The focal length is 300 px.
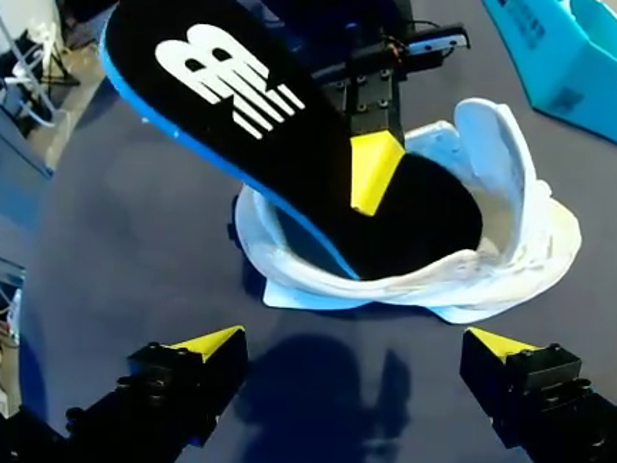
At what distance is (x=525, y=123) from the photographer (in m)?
0.292

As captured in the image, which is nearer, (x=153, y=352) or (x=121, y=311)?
(x=153, y=352)

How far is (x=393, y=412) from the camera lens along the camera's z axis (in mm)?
201

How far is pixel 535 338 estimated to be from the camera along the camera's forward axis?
0.687ft

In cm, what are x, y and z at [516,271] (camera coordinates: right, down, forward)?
(14.2, 2.9, 17.0)

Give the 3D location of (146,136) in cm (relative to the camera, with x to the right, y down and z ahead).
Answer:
(-19.2, -10.7, 30.0)

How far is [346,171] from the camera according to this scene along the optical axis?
0.439ft

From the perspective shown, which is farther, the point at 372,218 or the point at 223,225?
the point at 223,225

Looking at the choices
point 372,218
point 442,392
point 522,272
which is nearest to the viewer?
point 372,218

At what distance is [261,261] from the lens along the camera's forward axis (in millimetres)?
163

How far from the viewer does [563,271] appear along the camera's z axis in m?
0.184

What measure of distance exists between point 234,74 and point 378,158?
0.077m

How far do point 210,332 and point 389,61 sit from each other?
0.763 feet

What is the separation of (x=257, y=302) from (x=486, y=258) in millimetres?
173

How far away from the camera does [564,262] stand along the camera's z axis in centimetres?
17.9

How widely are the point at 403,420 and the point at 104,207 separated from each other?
0.352m

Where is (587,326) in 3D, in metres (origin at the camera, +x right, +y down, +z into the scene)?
(0.292, 0.109, 0.204)

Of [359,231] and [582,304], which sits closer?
[359,231]

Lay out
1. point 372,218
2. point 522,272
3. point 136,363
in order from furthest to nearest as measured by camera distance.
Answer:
point 522,272 → point 372,218 → point 136,363

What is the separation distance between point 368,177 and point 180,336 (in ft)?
0.663

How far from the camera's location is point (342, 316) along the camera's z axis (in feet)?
0.753

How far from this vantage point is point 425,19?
0.366m

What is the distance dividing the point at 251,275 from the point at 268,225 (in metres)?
0.114
